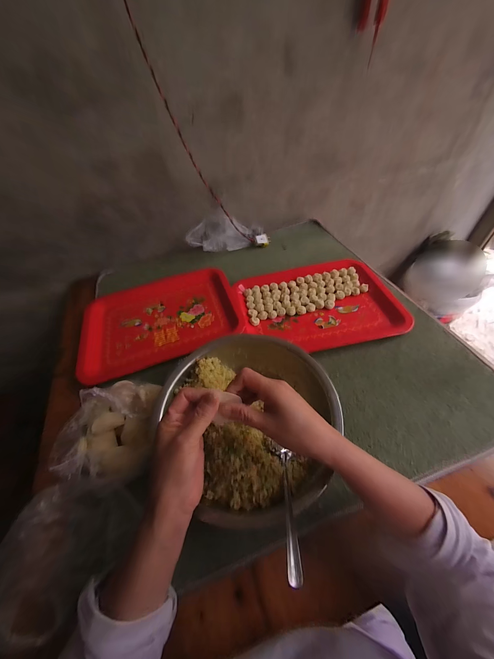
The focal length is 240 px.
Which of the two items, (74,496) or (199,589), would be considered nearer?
(199,589)

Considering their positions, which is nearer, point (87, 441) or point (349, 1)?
point (87, 441)

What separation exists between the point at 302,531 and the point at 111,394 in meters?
0.346

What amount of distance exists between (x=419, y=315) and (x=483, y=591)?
45.1 cm

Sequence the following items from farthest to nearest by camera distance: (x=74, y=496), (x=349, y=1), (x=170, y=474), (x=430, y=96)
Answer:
(x=430, y=96), (x=349, y=1), (x=74, y=496), (x=170, y=474)

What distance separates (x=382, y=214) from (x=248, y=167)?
616 mm

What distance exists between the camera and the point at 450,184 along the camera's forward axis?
966 mm

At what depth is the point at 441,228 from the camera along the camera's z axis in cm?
110.0

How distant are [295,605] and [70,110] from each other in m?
0.930

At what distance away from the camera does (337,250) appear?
0.745 m

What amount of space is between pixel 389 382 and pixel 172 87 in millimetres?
772

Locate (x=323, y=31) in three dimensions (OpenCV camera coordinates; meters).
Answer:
(0.176, -0.683, 0.545)

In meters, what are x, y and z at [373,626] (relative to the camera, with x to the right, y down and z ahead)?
(0.177, 0.415, 0.332)

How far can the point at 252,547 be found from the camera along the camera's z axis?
32.1cm

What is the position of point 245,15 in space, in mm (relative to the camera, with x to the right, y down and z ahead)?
(-3, -642, 487)

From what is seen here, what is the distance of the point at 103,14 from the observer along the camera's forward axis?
0.429 meters

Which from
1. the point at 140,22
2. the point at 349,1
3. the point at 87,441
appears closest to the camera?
the point at 87,441

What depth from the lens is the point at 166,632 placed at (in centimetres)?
24.6

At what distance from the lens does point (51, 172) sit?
582 millimetres

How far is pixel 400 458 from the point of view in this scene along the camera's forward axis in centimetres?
37.3

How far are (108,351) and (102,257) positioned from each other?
366mm

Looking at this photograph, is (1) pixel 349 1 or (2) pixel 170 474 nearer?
(2) pixel 170 474

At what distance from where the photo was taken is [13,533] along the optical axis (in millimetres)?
309
